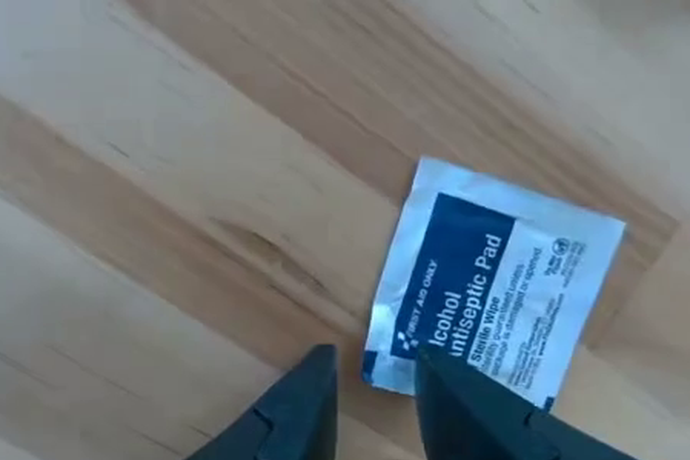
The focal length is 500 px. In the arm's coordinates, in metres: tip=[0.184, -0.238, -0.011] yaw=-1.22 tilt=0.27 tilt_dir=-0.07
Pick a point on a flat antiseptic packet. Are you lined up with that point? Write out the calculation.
Flat antiseptic packet: pixel (495, 290)
Where the gripper would land: (379, 358)
Offset right in the picture ≈ 0.026 m
Offset up in the picture ≈ 0.016 m
Picture right, in the arm's axes = (cos(yaw), sin(yaw)) = (cos(-1.22), sin(-1.22)) = (0.344, -0.939)
Picture up, in the arm's axes = (-sin(yaw), cos(yaw)) = (0.939, 0.344)
Move = offset right · picture right + offset up · picture up = 0.026 · (0.344, -0.939) + 0.016 · (0.939, 0.344) = (0.024, -0.019) m
New position = tip + move = (0.184, -0.238) + (0.024, -0.019) = (0.208, -0.257) m
Distance to move = √(0.024² + (-0.019)²) = 0.031 m
Lined up (within 0.02 m)? 0.031 ≥ 0.02, so no
